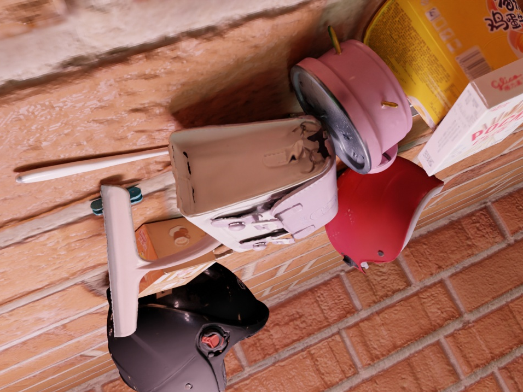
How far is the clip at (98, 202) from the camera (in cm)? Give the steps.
Edges: (91, 209), (141, 192)
Real span ≈ 5.8 cm
Span in pixels = √((141 - 91)² + (209 - 192)²) = 53 px
Focal length ≈ 500 px
Depth = focal length × real span / span in pixels = 500 × 5.8 / 53 = 54.7 cm
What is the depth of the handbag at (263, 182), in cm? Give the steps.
Edges: (174, 182), (335, 182)
Real span ≈ 16.4 cm
Span in pixels = 335 - 174 = 161 px
Depth = focal length × real span / span in pixels = 500 × 16.4 / 161 = 50.9 cm
